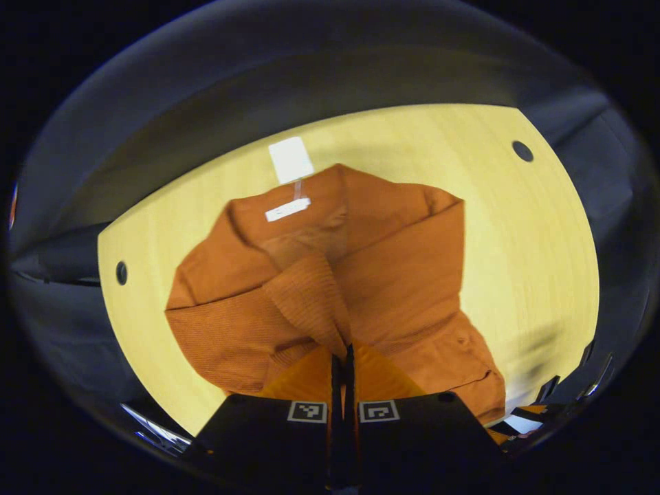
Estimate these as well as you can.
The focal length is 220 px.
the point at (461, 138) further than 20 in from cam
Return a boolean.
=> false
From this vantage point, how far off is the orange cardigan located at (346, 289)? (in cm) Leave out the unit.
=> 23.9
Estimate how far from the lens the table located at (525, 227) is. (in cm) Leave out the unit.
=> 22.4
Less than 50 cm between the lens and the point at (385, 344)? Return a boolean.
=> true
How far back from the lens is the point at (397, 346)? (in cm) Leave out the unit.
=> 22.5
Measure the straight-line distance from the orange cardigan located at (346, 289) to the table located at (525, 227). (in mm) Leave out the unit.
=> 279
